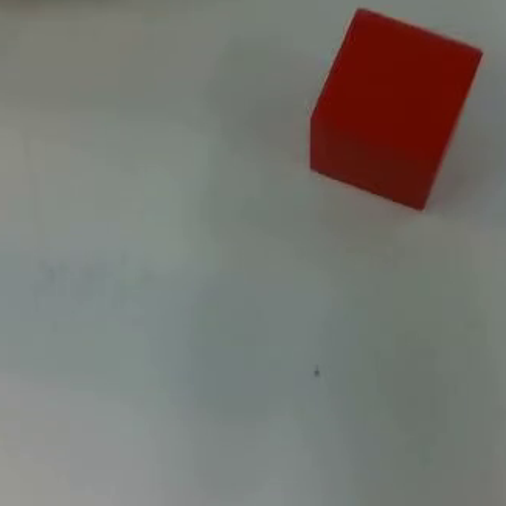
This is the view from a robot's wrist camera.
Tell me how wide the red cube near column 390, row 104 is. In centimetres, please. roughly 4.7 centimetres
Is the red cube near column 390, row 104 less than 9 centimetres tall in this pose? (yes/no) yes
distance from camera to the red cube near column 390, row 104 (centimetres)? roughly 33.4 centimetres
